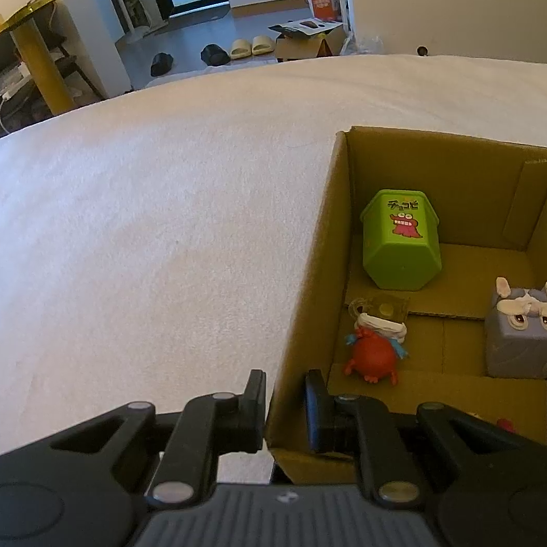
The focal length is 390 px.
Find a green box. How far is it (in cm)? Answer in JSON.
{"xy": [402, 257], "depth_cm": 22.5}
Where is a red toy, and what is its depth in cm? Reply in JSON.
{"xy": [374, 360], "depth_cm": 20.3}
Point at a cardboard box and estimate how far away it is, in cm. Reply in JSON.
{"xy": [512, 208], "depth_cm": 23.2}
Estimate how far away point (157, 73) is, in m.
1.69
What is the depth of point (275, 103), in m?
0.45
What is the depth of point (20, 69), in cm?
103.7
